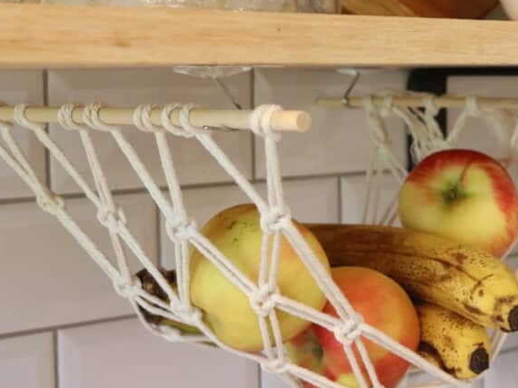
### What is the distance between the camera and the fruit in hammock @ (430,270)?
(a) 96.1 centimeters
(b) 198.3 centimeters
a

### I'm curious how wide the yellow apple @ (246,260) is.
(a) 3.9 centimeters
(b) 15.4 centimeters
(c) 7.8 centimeters
c

### Need depth of the yellow apple @ (246,260) from the camera.
(a) 48.5 centimeters
(b) 87.9 centimeters
b

